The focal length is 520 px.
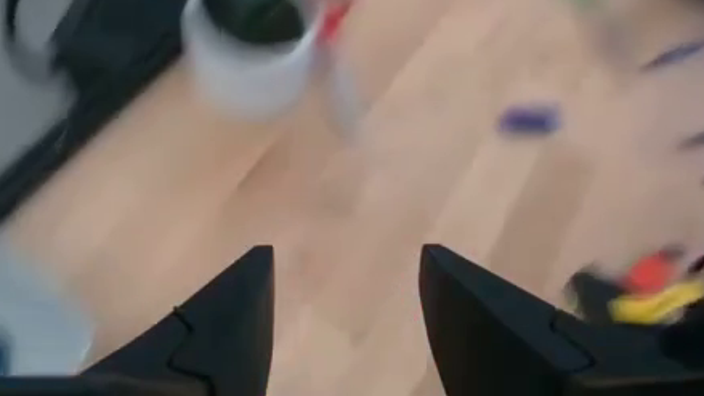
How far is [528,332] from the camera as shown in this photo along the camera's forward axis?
71mm

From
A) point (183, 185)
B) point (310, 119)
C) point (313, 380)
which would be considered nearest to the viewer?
point (313, 380)

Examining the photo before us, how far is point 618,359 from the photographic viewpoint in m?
0.065

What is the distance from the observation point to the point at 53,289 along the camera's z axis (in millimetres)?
331

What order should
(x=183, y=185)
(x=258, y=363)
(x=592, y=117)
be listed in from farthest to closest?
1. (x=592, y=117)
2. (x=183, y=185)
3. (x=258, y=363)

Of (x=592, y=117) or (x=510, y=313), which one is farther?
(x=592, y=117)

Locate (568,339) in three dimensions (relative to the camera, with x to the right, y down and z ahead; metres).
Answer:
(0.027, 0.018, 0.069)

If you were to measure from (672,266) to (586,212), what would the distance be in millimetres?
77

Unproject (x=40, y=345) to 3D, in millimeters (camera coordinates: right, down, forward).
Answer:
(-200, 95, 316)

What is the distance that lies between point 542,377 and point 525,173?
0.406 meters

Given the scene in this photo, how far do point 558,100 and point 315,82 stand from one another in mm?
226

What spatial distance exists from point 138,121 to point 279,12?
14.0 cm

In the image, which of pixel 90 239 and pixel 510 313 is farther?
pixel 90 239

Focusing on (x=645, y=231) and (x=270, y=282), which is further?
(x=645, y=231)

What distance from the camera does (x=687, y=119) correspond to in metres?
0.513

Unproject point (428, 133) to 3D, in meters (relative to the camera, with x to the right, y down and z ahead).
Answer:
(0.064, -0.055, 0.447)

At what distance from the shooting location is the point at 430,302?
0.336 feet

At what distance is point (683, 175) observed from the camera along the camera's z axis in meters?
0.484

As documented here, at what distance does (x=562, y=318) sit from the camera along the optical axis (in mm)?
76

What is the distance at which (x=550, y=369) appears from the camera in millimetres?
64

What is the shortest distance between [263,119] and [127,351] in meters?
0.370

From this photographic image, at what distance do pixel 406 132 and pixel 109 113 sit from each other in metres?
0.241

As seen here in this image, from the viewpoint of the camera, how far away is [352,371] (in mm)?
353
